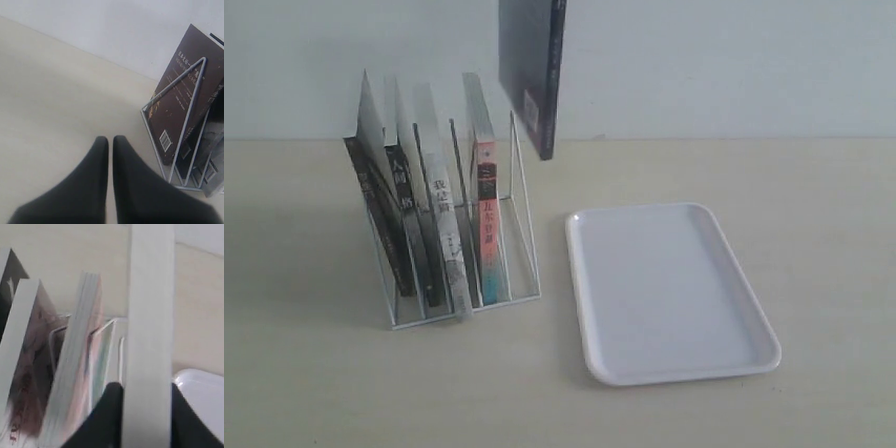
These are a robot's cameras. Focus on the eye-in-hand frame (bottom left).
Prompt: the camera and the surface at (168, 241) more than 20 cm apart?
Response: no

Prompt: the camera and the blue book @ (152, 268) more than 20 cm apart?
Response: no

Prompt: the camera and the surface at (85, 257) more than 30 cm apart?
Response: yes

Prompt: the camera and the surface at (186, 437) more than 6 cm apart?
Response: yes

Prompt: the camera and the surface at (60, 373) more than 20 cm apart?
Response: yes

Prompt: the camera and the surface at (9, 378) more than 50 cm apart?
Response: no

